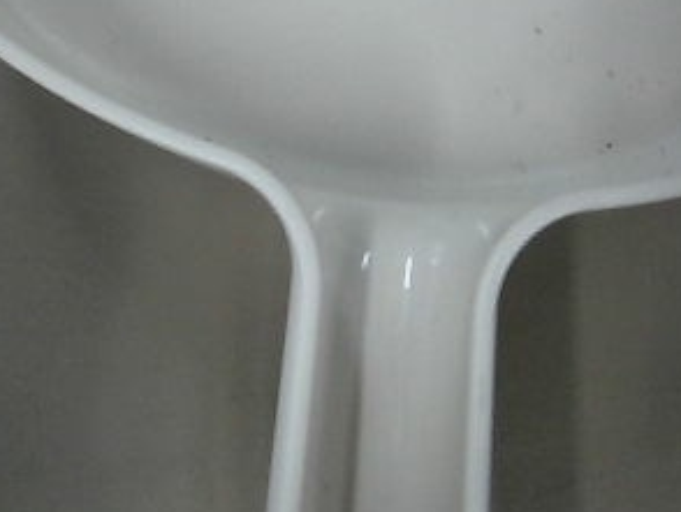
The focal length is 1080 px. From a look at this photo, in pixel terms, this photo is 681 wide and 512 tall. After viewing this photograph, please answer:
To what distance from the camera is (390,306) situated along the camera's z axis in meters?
0.159

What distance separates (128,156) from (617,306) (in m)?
0.105

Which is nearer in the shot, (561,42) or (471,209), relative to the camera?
(471,209)

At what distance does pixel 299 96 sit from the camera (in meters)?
0.222

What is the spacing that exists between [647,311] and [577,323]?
1.5 cm

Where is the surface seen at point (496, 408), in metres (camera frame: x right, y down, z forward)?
(0.032, 0.031, 0.220)

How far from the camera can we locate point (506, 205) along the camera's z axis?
172 mm

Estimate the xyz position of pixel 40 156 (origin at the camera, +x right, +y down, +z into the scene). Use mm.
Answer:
(-62, -21, 219)

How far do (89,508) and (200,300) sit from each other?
4.7 cm

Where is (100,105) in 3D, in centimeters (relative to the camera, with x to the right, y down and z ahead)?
(-3.8, -2.4, 17.1)

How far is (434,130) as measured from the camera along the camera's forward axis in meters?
0.222

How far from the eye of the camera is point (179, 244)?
0.720 ft

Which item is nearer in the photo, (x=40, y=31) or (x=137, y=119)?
(x=137, y=119)

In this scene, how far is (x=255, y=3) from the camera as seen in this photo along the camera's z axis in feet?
0.733

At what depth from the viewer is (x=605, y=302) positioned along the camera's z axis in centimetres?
22.4

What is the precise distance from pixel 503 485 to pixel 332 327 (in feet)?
0.258

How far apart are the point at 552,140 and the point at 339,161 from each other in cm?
4.4

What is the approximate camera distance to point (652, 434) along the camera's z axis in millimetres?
222

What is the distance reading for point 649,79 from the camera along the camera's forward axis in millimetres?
226

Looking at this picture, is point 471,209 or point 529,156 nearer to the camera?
point 471,209

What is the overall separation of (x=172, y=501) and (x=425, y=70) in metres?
0.102
